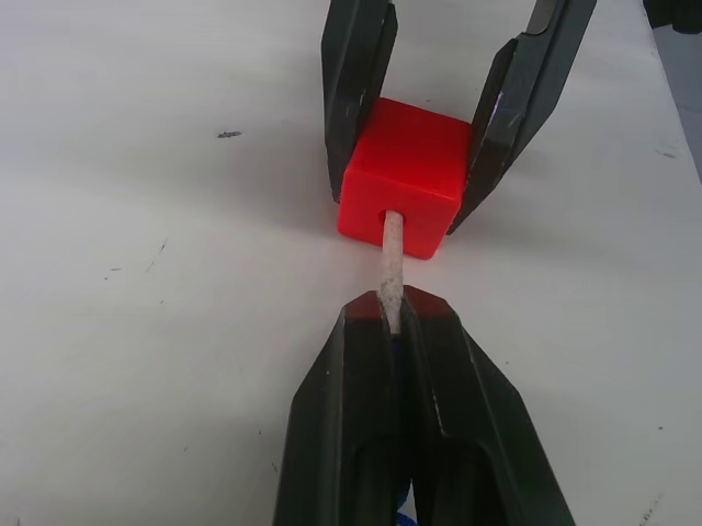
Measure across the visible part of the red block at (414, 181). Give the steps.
Actual size ~ 2.8 cm
Edge pixels: (349, 161), (462, 196)
Apparent size = sqrt((462 - 349)**2 + (196 - 161)**2) = 118 px
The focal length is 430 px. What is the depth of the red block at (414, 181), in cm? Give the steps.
Depth = focal length * actual size / apparent size = 430 * 2.8 / 118 = 10.2 cm
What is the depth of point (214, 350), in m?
0.101
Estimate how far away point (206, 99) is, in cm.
14.9
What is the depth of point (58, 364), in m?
0.097
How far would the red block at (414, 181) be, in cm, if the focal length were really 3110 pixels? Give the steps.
Depth = focal length * actual size / apparent size = 3110 * 2.8 / 118 = 73.8 cm
